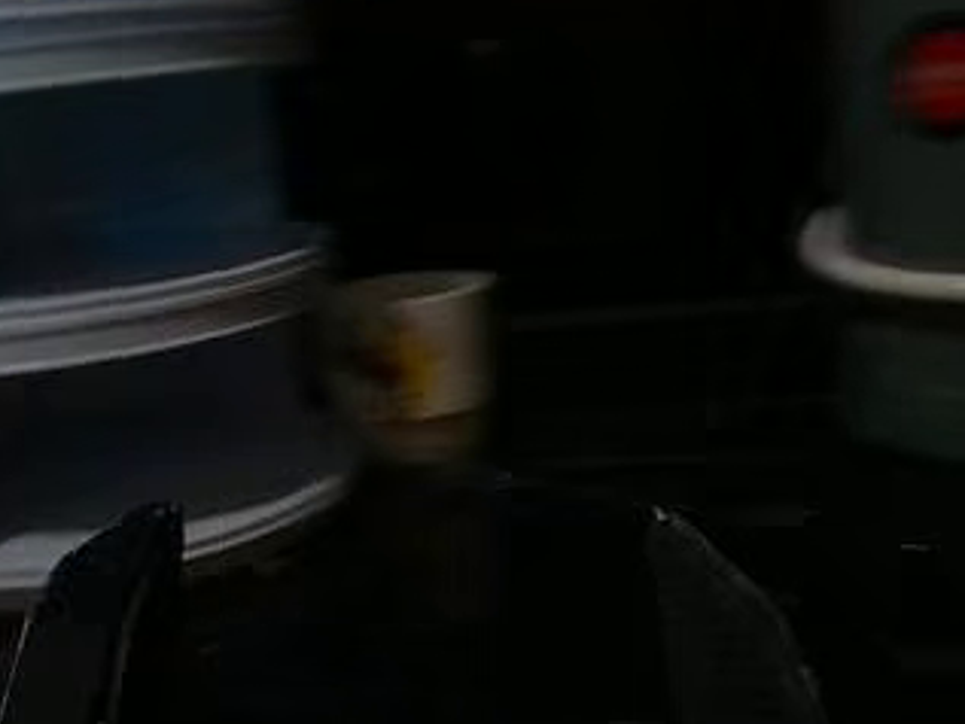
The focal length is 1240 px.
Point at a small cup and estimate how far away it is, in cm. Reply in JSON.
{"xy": [409, 333], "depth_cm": 57.5}
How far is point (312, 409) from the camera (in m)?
0.60
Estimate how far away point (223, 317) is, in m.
0.48
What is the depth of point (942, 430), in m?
0.50
